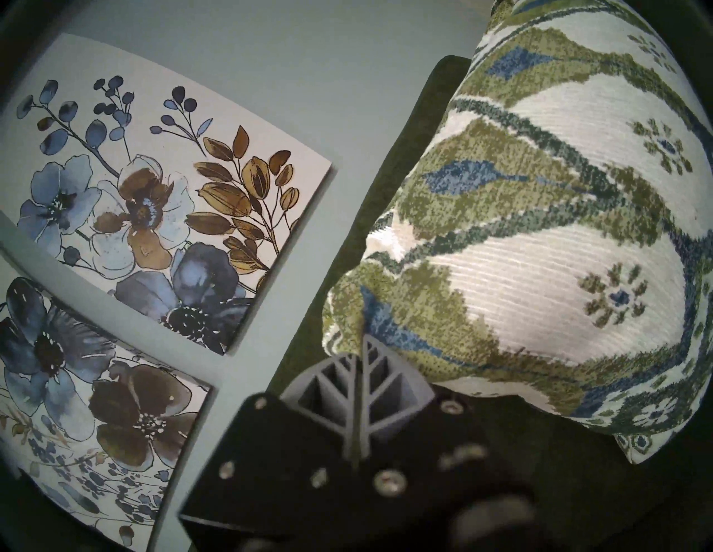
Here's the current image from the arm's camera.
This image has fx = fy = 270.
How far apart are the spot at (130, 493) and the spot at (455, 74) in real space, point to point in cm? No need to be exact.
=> 135 centimeters.
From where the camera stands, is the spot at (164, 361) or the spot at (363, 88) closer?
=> The spot at (164, 361).
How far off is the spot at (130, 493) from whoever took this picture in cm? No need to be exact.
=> 55 centimeters.
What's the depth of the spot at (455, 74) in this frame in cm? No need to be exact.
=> 53 centimeters.
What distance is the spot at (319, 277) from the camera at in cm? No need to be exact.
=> 77 centimeters.
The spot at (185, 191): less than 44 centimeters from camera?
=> No.
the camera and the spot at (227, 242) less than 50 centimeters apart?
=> No.
